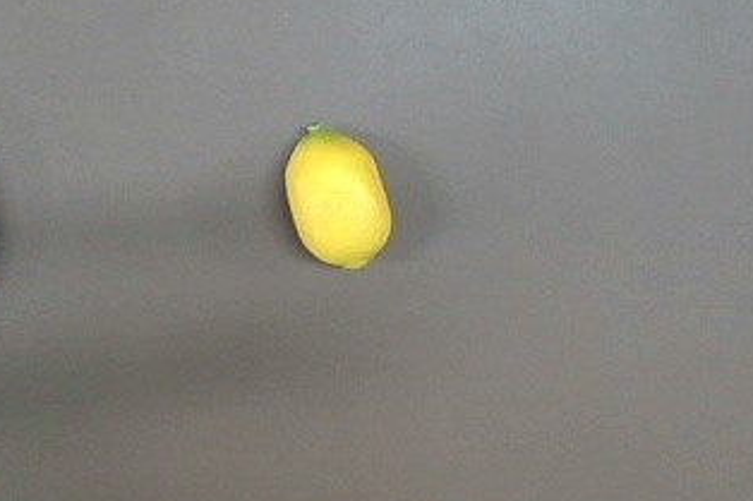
Input: How far should the jaws open to grab the lemon near [336, 197]? Give it in mm. Just the number.
Output: 58
Input: The lemon near [336, 197], length end to end? Give it in mm. Just the number.
Output: 93
